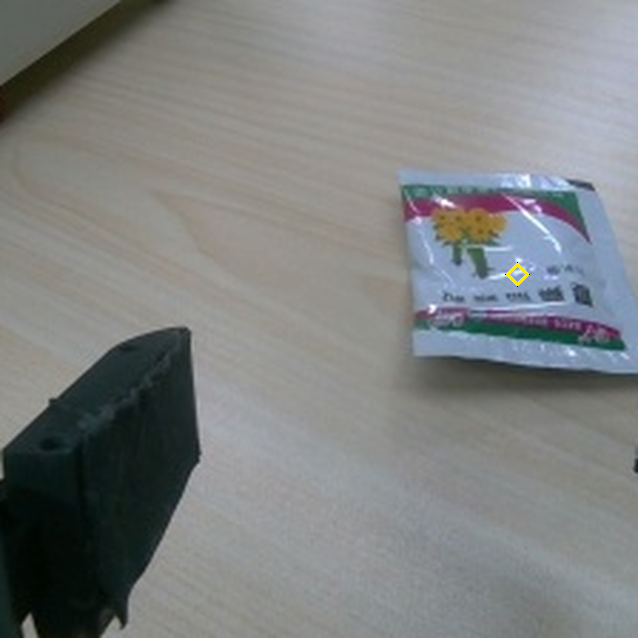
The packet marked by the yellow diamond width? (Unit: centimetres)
6.6
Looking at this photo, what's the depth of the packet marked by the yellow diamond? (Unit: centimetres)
18.1
